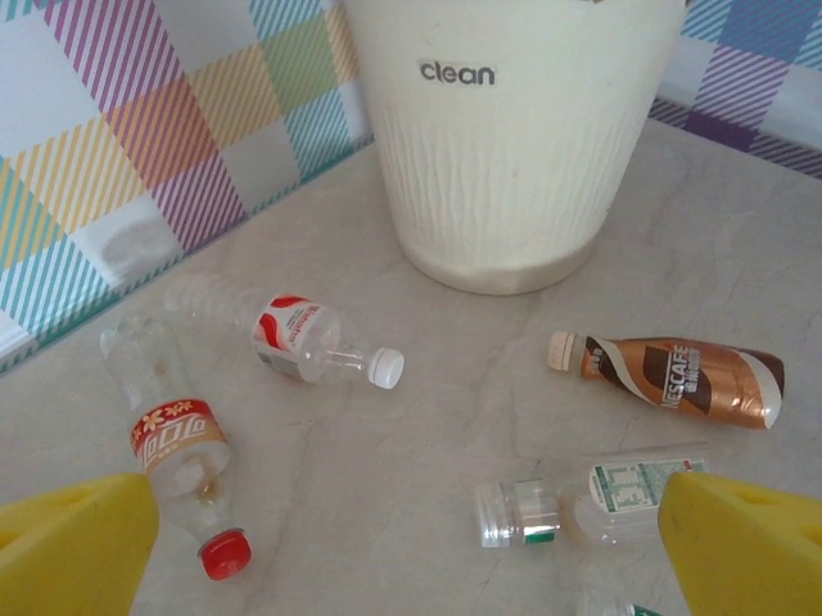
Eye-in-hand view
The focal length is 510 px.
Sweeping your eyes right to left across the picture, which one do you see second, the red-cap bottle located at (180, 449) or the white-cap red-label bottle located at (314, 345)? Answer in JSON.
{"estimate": "the red-cap bottle"}

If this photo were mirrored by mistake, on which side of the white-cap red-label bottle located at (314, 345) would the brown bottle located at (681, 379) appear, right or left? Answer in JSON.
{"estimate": "left"}

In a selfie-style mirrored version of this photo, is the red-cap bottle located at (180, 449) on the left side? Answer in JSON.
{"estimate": "no"}

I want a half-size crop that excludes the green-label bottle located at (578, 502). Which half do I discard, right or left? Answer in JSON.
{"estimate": "right"}

